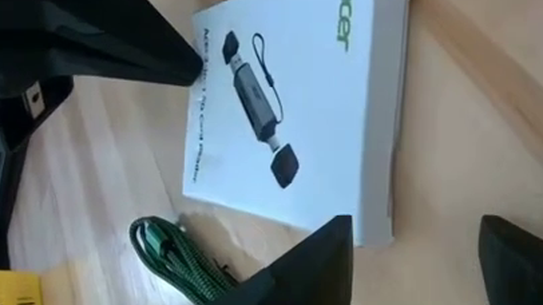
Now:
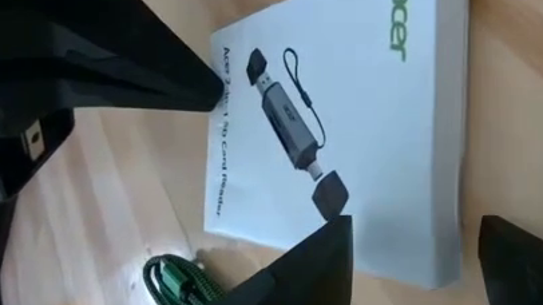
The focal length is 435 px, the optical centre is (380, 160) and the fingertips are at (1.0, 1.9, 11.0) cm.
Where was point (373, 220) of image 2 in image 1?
[317, 187]
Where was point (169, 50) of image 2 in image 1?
[151, 28]
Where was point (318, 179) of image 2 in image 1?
[276, 151]
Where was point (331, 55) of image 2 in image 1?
[290, 40]
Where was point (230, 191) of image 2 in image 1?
[206, 160]
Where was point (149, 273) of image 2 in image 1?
[135, 233]
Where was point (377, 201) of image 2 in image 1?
[321, 171]
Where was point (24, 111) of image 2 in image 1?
[22, 76]
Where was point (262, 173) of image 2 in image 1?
[231, 143]
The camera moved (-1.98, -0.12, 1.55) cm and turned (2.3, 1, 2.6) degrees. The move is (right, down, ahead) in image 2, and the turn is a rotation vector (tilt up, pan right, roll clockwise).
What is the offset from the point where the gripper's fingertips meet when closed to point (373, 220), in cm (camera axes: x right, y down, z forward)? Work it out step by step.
Match in image 1: (317, 187)
Lens distortion: small
Without the rotation = (317, 187) rotated by (-2.3, -1, -2.6) degrees = (311, 208)
Parallax in x = 311 - 373 = -62 px
Pixels from centre = 311 - 380 = -69 px
Depth = (focal length * move right - pixels from centre * move ahead) / parallax = (435 * (-1.98) - (-69) * 1.55) / (-62) = (-861.3 - (-106.95)) / (-62) = -754.35 / (-62) = 12.2 cm
Right of the camera = (x - centre x) * depth / focal length = (373 - 380) * 12.2 / 435 = -0.2 cm
Down from the camera = (y - centre y) * depth / focal length = (220 - 160) * 12.2 / 435 = 1.7 cm
From the fingertips = (right, down, depth) - fingertips = (-0.2, 1.7, 12.2) - (1.0, 1.9, 11.0) = (-1.2, -0.2, 1.2) cm
Between the fingers? maybe
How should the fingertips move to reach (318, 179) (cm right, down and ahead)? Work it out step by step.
Match in image 1: (276, 151)
Lens distortion: small
Without the rotation = (276, 151) rotated by (-2.3, -1, -2.6) degrees = (268, 173)
Parallax in x = 268 - 318 = -50 px
Pixels from centre = 268 - 380 = -112 px
Depth = (focal length * move right - pixels from centre * move ahead) / parallax = (435 * (-1.98) - (-112) * 1.55) / (-50) = (-861.3 - (-173.6)) / (-50) = -687.7 / (-50) = 13.8 cm
Right of the camera = (x - centre x) * depth / focal length = (318 - 380) * 13.8 / 435 = -2.0 cm
Down from the camera = (y - centre y) * depth / focal length = (179 - 160) * 13.8 / 435 = 0.6 cm
From the fingertips = (right, down, depth) - fingertips = (-2.0, 0.6, 13.8) - (1.0, 1.9, 11.0) = (-3.0, -1.3, 2.8) cm
Between the fingers? no
